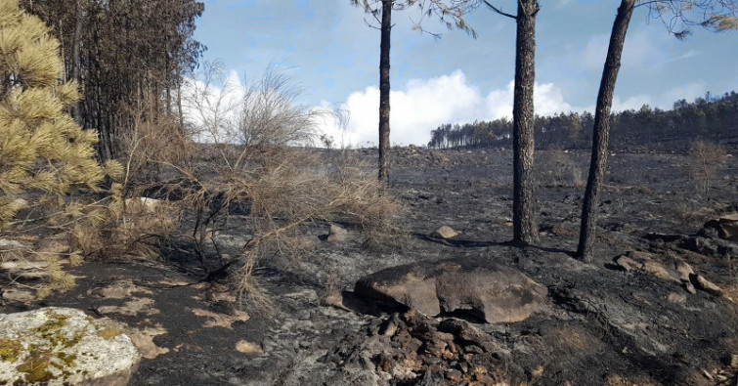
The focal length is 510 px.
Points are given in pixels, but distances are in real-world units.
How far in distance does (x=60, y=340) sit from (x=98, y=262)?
2.69 meters

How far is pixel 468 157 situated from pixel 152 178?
27716 mm

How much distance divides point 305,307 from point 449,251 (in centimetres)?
345

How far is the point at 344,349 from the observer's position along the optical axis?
16.4 ft

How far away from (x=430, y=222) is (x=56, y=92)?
26.3ft

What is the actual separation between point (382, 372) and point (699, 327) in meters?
4.39

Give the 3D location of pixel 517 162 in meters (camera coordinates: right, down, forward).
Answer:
(2.66, -0.54, 9.05)

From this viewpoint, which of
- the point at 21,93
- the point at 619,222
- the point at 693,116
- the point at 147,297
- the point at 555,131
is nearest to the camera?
the point at 21,93

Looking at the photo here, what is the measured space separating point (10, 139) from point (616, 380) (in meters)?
5.85

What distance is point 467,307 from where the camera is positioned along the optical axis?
5.98 meters

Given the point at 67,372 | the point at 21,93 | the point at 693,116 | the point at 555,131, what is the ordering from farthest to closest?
1. the point at 555,131
2. the point at 693,116
3. the point at 21,93
4. the point at 67,372

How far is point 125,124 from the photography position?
535 inches

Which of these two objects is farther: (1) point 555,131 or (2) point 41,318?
(1) point 555,131

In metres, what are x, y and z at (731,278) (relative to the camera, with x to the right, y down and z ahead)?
(5.85, 1.37, 8.17)

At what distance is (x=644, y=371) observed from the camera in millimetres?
5176

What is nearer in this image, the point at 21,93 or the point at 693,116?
the point at 21,93

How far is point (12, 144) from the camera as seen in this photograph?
4.03 metres

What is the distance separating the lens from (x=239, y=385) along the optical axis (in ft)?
13.5

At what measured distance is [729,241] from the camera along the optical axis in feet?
33.3

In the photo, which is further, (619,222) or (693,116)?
(693,116)

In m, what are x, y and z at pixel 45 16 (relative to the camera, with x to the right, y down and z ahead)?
(-9.20, -5.03, 14.41)

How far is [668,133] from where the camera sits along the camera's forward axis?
46781 mm

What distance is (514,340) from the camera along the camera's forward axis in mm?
5508
